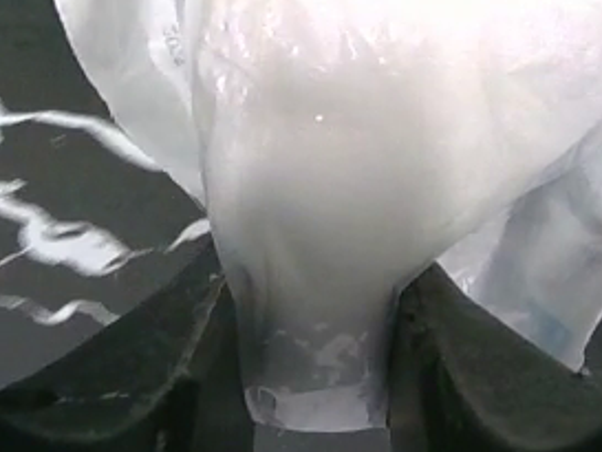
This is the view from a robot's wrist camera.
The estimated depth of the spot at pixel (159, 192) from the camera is 172 mm.
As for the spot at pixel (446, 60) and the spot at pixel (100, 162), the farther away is the spot at pixel (100, 162).
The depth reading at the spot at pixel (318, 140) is 114 mm.
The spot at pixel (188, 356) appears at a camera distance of 90 mm.
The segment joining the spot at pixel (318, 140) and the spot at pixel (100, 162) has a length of 68 mm.
